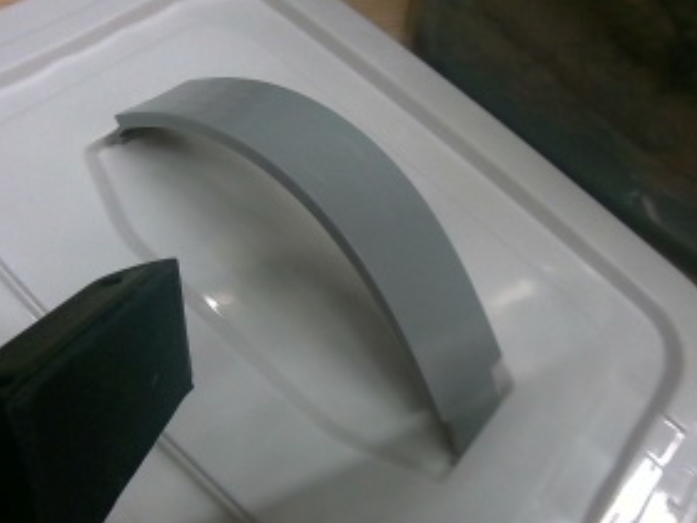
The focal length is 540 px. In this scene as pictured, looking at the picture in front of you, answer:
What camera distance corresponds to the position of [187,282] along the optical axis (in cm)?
15.0

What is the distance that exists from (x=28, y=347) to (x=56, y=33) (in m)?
0.15

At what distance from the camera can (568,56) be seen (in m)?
0.15

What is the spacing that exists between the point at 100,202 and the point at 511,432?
0.422 ft

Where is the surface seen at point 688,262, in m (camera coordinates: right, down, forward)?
(0.112, 0.000, 0.168)

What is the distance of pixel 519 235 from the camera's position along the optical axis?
0.17m

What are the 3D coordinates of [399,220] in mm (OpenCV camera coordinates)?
(11, -9, 117)

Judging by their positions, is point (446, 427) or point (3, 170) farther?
point (3, 170)

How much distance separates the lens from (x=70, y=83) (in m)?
0.17

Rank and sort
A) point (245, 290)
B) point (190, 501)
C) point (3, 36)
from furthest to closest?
point (3, 36), point (245, 290), point (190, 501)

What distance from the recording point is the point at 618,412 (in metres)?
0.14

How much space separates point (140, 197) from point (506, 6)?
122 millimetres

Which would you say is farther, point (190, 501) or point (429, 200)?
point (429, 200)

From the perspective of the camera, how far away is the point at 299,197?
0.367 ft

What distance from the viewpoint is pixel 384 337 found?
149 mm

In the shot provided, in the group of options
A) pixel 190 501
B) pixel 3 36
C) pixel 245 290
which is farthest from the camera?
pixel 3 36

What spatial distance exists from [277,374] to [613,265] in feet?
0.35

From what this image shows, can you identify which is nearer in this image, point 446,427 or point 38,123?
point 446,427

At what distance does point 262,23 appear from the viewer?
7.72 inches

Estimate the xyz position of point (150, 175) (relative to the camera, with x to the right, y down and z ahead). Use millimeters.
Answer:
(-57, -25, 163)

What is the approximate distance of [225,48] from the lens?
18.9 cm

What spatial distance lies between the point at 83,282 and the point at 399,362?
0.09 meters
